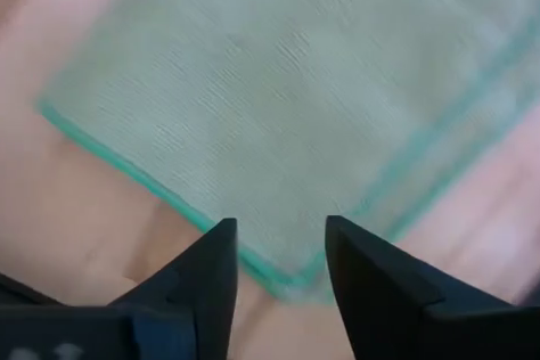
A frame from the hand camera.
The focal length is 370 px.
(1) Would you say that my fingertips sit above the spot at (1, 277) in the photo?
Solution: Yes.
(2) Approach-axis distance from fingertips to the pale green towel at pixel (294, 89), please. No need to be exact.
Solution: About 9 cm.
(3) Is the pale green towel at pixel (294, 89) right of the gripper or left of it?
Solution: Right, that's it.
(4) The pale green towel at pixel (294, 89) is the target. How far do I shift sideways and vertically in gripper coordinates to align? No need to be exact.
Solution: You'd move 1 cm right and 3 cm up.
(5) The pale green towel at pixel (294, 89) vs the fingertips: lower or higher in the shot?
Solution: The pale green towel at pixel (294, 89) is higher in the shot.
